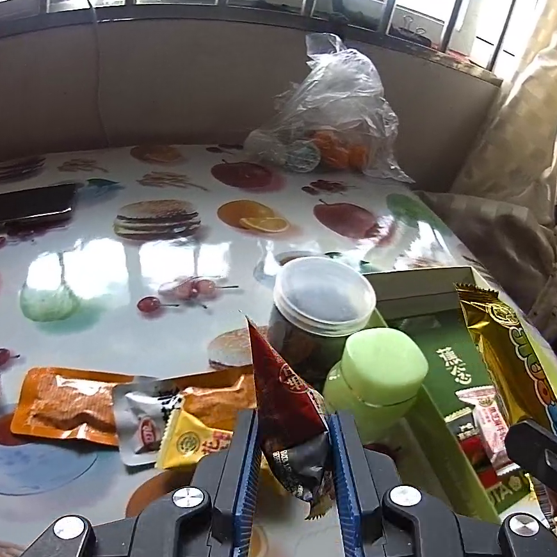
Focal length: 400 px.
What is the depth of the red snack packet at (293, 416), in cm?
11.3
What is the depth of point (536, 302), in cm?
63.2
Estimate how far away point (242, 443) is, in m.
0.099
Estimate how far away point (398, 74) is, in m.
0.588
